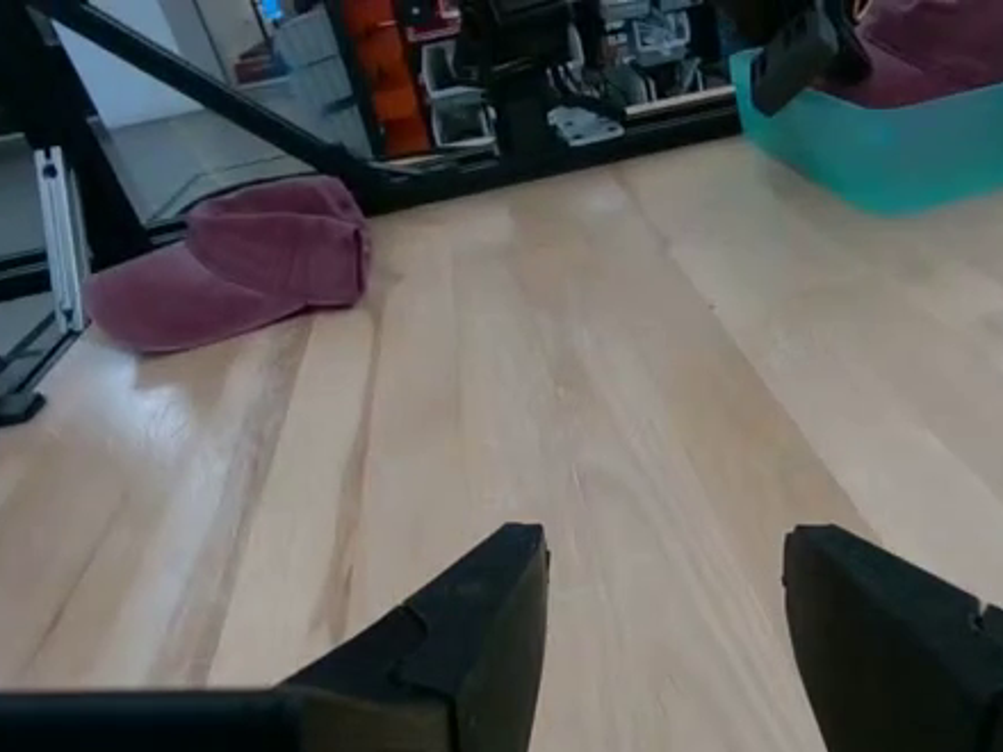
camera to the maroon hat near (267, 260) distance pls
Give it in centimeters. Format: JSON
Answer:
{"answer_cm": 49.0}
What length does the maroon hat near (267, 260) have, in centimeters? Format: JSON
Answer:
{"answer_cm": 18.8}
